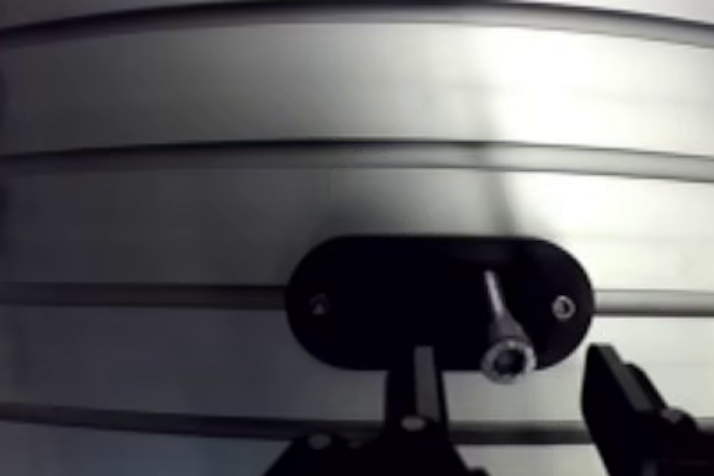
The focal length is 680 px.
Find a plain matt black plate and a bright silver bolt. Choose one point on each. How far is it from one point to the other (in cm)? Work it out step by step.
Plain matt black plate: pixel (356, 305), depth ≈ 22.1 cm
Bright silver bolt: pixel (502, 340), depth ≈ 19.1 cm
Gap across the image ≈ 4.4 cm
Depth gap = 22.1 − 19.1 = 3.0 cm
Total distance = √(gap across the image² + depth gap²) = √(4.4² + 3.0²) = 5.3 cm
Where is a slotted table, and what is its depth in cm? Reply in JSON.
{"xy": [181, 199], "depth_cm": 22.8}
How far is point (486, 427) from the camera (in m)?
0.25
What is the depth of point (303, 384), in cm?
24.2
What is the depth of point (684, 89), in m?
0.22
